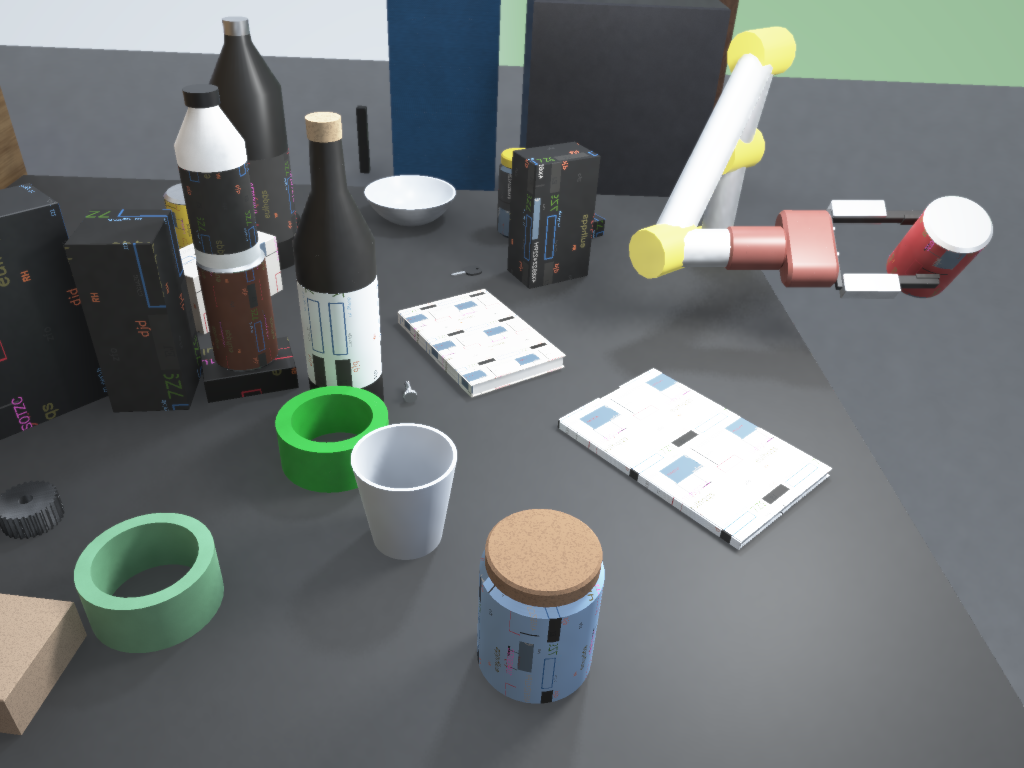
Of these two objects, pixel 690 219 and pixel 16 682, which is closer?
pixel 16 682

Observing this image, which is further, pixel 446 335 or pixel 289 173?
pixel 289 173

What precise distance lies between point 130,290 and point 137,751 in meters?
0.412

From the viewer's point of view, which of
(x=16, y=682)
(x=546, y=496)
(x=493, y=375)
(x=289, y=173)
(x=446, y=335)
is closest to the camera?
(x=16, y=682)

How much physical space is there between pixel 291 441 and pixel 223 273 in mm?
185

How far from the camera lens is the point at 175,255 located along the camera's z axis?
80.7cm

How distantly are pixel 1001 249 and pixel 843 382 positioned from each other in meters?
1.313

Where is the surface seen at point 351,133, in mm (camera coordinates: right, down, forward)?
(-757, -1182, 3808)

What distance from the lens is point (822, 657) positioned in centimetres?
61.9

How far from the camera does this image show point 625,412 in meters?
0.852

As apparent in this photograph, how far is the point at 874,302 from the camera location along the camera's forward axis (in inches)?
103.72

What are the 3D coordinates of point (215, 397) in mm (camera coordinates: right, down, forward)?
(-312, 14, 849)

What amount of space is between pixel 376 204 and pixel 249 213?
44.6 centimetres

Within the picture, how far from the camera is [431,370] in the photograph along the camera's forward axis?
36.18 inches

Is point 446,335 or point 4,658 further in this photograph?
point 446,335

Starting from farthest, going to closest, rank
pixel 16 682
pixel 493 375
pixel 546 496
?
pixel 493 375, pixel 546 496, pixel 16 682

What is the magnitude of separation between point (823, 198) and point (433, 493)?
318.6cm

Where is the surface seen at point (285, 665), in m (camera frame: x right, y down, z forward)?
(-0.166, 0.207, 0.593)

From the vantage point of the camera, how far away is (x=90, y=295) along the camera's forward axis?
75.3cm

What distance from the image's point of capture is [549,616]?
0.518 meters

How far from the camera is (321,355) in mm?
789

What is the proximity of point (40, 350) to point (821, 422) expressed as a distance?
0.797 meters

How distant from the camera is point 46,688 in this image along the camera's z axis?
561 mm
